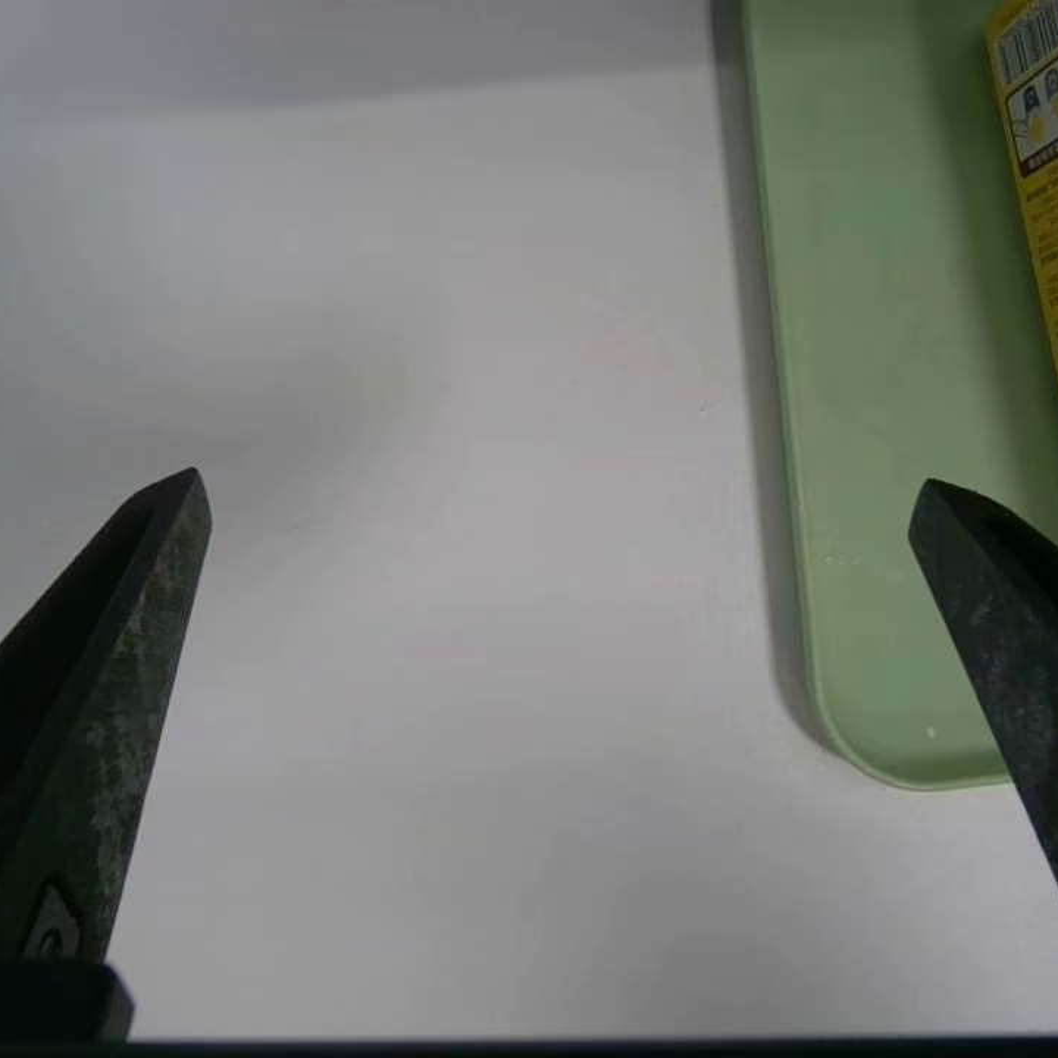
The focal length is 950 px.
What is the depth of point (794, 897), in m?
0.29
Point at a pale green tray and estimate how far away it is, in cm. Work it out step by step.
Pixel: (920, 398)
Edges: (781, 400), (1051, 374)
Span in the image = √((1051 − 781)² + (400 − 374)²) = 271 px
True span ≈ 8.5 cm
Depth = focal length × true span / span in the image = 950 × 8.5 / 271 = 29.8 cm
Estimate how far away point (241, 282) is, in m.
0.29
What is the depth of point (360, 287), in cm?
29.1
